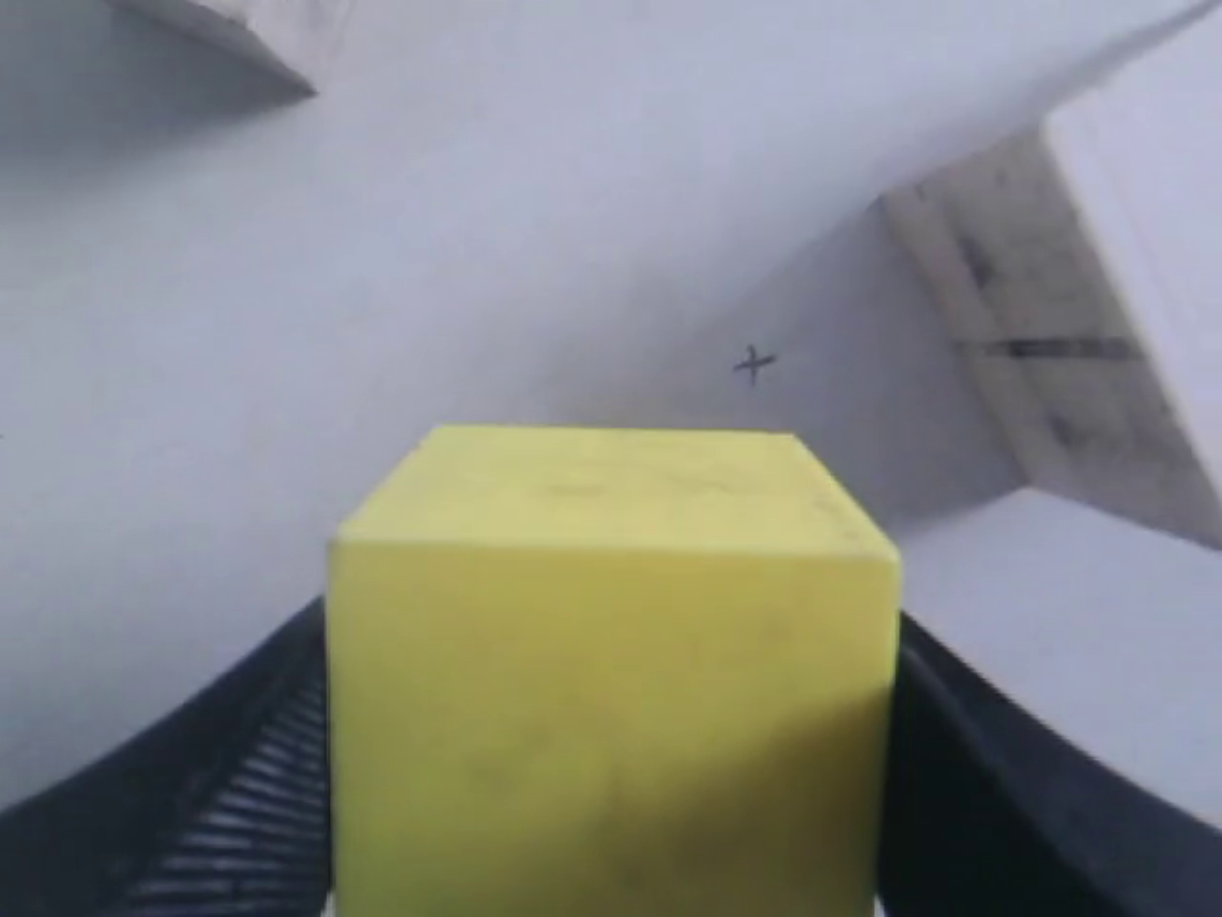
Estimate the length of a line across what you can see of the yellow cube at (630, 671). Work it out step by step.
Actual size ≈ 5.8 cm
Endpoints: (329, 671), (894, 671)
Size in the image = 894 - 329 = 565 px
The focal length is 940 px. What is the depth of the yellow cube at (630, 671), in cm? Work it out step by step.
Depth = focal length * actual size / size in the image = 940 * 5.8 / 565 = 9.6 cm
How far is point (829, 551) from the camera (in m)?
0.098
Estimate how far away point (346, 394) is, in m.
0.224
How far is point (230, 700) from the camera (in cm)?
8.8
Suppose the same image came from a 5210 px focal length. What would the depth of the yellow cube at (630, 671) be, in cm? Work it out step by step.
Depth = focal length * actual size / size in the image = 5210 * 5.8 / 565 = 53.5 cm
